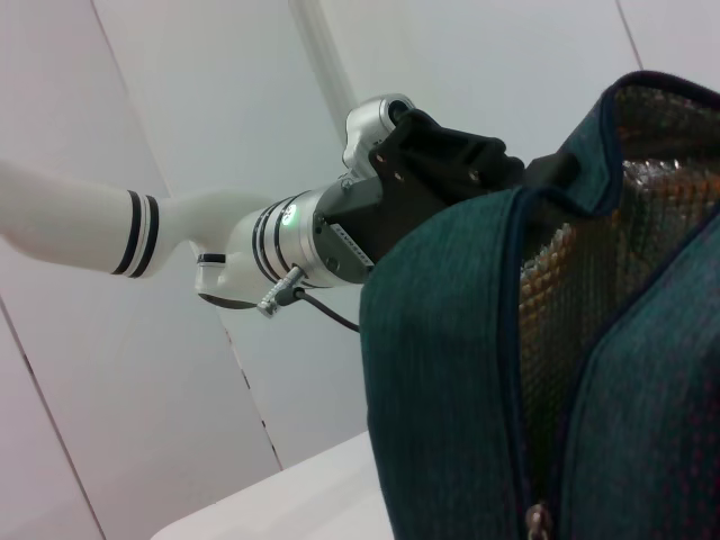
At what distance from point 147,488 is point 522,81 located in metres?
1.14

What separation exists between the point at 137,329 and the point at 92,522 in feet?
1.33

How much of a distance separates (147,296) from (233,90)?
46.6cm

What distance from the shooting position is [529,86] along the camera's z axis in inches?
30.94

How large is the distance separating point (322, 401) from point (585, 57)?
100.2cm

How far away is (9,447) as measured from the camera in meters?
1.38

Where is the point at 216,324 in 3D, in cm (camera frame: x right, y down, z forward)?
(-32.6, 11.1, 147.1)

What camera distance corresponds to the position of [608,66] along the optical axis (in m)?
0.67

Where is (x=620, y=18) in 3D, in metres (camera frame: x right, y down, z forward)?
(0.232, -0.234, 0.631)

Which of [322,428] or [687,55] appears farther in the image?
[322,428]

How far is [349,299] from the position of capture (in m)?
1.49

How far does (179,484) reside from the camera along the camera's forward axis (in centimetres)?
146.1

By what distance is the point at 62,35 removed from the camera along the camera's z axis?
137.9 cm

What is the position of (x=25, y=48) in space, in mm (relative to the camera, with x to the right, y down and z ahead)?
(-681, -446, 1368)

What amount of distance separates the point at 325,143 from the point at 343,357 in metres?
0.46

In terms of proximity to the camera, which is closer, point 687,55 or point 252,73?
point 687,55

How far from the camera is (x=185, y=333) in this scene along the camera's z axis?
146.5 cm

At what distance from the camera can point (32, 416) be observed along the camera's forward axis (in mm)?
1389

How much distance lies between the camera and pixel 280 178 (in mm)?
1425

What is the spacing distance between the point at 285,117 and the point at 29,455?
85.7 centimetres

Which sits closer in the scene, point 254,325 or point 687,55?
point 687,55
